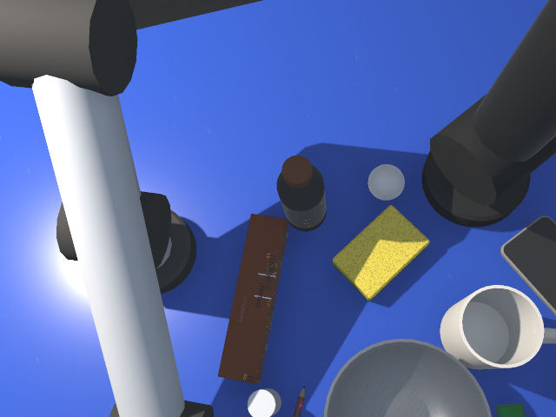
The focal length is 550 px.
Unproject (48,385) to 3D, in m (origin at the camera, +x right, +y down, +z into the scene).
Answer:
(-0.271, 0.209, 0.646)

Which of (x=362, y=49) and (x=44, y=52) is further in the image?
(x=362, y=49)

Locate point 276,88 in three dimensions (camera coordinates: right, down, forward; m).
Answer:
(-0.002, -0.160, 0.728)

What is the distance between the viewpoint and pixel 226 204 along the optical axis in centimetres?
68.7

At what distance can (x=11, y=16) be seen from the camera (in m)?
0.388

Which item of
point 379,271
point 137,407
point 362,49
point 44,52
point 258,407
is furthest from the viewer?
point 362,49

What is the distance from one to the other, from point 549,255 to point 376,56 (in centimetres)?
32.8

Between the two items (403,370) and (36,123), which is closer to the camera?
(403,370)

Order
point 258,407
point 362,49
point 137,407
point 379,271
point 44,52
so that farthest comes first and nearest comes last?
point 362,49 → point 379,271 → point 258,407 → point 137,407 → point 44,52

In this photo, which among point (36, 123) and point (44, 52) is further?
point (36, 123)

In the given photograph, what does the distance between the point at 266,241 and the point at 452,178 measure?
215mm

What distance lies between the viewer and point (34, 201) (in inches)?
28.29

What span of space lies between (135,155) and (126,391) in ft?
1.094

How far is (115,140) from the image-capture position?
0.436 m

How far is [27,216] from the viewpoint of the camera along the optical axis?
713mm

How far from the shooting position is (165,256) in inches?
24.84

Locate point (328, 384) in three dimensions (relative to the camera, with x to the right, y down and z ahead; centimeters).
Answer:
(5.7, 19.7, 61.2)

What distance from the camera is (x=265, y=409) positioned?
1.831 feet

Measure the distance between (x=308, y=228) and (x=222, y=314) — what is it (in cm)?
14.4

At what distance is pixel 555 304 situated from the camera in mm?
602

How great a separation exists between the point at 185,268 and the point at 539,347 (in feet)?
1.246

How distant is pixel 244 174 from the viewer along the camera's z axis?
2.286ft

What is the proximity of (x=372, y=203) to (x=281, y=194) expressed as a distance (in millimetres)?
147
